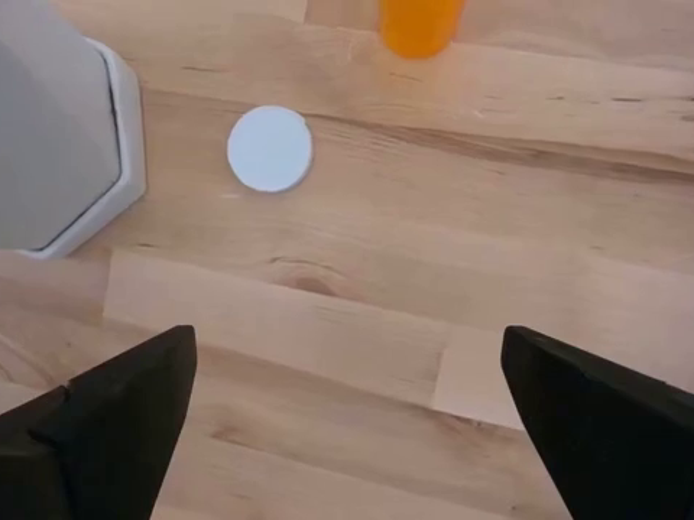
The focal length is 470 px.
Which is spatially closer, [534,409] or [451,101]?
[534,409]

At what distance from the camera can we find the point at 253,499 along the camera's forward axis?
0.256m

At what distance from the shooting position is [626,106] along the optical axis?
0.235 m

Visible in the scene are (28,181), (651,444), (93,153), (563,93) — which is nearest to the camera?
(651,444)

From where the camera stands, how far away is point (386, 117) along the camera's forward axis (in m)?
0.244

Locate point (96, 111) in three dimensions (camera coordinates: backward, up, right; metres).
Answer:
(-0.213, 0.070, -0.119)

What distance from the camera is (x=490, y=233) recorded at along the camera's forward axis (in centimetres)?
24.1

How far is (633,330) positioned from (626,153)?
0.279ft

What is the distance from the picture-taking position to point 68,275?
263 millimetres

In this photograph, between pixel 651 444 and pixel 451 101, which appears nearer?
pixel 651 444

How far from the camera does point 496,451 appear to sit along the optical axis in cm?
24.4

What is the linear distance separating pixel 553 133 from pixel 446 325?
0.355ft

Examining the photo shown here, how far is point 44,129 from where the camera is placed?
0.576ft

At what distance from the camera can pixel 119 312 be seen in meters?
0.261

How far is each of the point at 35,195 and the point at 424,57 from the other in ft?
0.641

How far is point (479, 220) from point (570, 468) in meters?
0.167

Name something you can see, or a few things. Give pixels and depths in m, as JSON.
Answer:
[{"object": "loose white cap", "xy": [269, 148], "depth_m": 0.247}]

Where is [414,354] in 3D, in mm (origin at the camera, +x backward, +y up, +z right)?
(-246, -49, 34)
